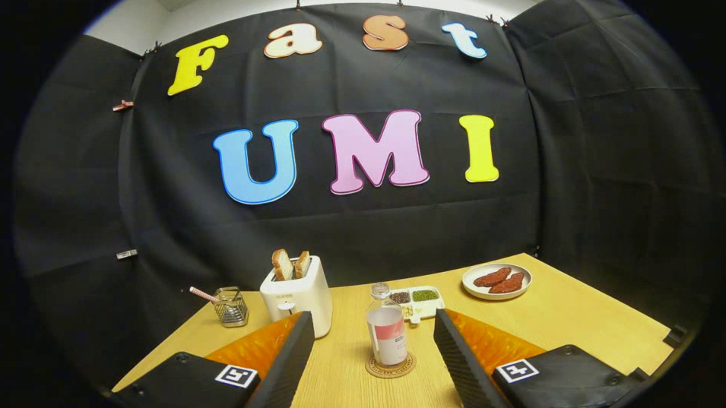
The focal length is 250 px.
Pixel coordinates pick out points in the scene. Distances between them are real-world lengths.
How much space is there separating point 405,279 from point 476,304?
25.9 cm

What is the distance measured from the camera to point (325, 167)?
2.530ft

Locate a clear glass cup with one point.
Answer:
(232, 307)

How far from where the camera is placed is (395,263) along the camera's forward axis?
2.712 feet

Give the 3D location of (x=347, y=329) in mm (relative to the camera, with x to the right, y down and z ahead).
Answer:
(-38, 326, 499)

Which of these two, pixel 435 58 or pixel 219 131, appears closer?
pixel 219 131

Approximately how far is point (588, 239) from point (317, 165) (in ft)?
3.745

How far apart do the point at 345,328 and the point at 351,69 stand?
91.2cm

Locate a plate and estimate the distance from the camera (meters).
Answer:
[496, 281], 0.575 meters

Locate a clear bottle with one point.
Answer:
[387, 333]

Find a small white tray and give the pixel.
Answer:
[419, 298]

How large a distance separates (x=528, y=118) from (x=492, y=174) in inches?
16.19

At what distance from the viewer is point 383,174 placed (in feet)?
2.612

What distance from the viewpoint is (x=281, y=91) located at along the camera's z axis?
0.735 meters

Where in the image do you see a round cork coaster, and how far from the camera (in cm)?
(391, 371), 33.5 cm

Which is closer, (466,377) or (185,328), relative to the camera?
(466,377)

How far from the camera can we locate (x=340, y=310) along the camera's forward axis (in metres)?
0.590

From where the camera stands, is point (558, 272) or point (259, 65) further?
point (259, 65)

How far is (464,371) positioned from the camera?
0.245 ft

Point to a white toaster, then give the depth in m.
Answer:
[296,296], 0.439 m

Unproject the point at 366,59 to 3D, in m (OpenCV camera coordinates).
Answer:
(0.003, -0.608, 0.768)

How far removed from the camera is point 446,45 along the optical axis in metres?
0.814

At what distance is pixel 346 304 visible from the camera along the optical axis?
62.4cm
